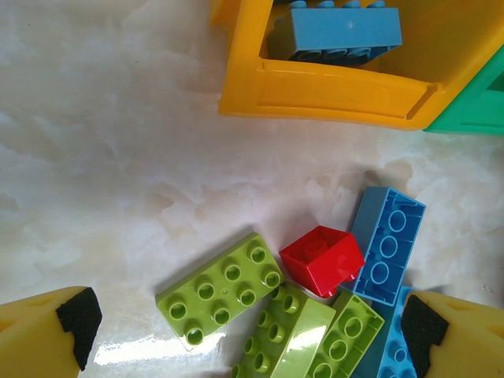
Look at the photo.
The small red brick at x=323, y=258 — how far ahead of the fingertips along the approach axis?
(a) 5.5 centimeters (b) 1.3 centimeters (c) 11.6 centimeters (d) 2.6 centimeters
(a) 5.5 centimeters
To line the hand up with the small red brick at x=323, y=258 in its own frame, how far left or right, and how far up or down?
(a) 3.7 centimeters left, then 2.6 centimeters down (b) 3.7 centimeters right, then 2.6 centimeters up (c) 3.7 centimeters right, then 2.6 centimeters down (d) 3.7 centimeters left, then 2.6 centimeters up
(c) 3.7 centimeters right, then 2.6 centimeters down
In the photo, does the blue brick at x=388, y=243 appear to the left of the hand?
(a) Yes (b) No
(b) No
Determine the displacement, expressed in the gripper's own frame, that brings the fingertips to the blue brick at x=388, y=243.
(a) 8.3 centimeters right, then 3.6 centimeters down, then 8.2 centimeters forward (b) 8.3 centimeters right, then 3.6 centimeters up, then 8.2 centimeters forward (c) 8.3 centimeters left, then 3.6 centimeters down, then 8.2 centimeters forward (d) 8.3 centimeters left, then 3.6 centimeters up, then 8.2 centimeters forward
(a) 8.3 centimeters right, then 3.6 centimeters down, then 8.2 centimeters forward
